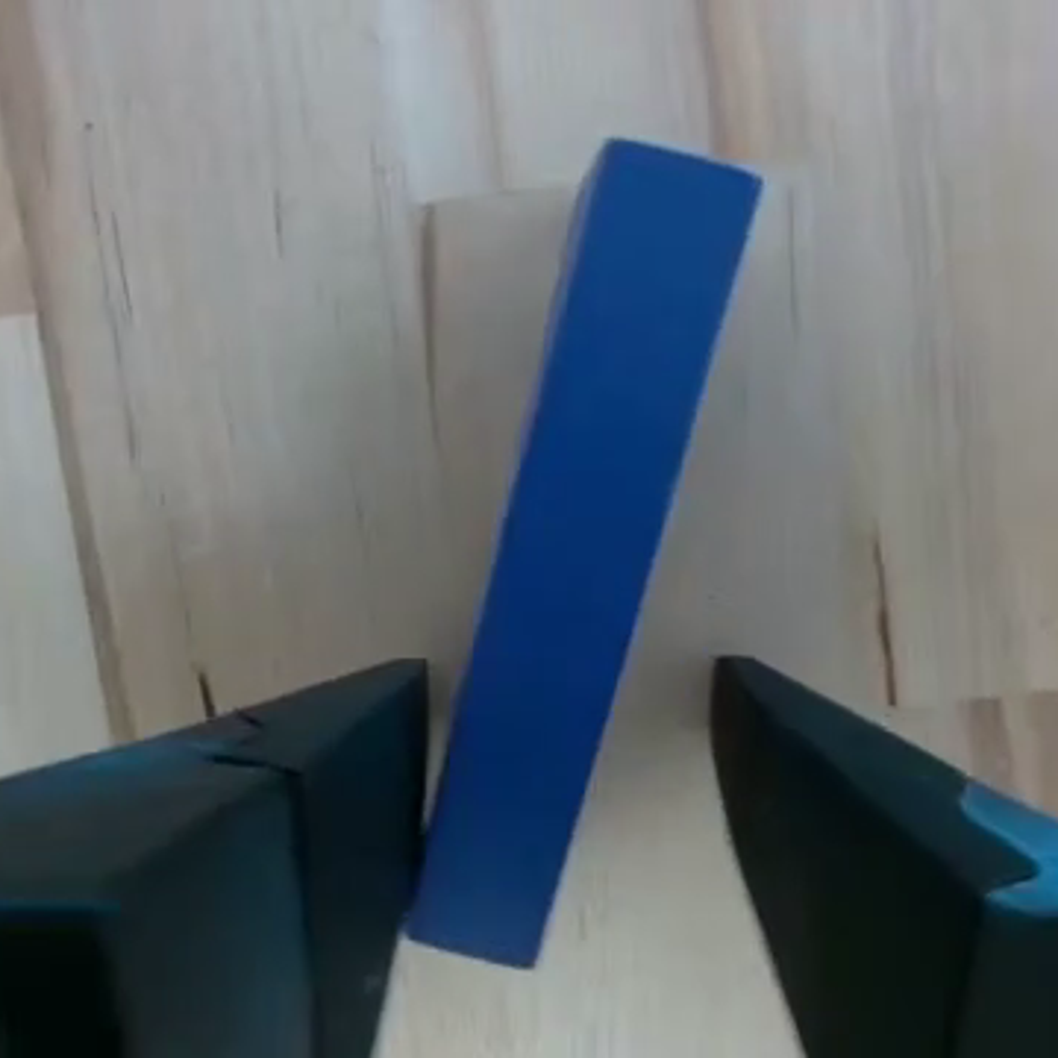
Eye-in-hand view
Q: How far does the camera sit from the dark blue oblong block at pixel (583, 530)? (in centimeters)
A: It's about 9 cm away.
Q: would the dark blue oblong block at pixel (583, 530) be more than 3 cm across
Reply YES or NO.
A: NO
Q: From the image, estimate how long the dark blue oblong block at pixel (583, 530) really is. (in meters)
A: It's 0.08 m long.
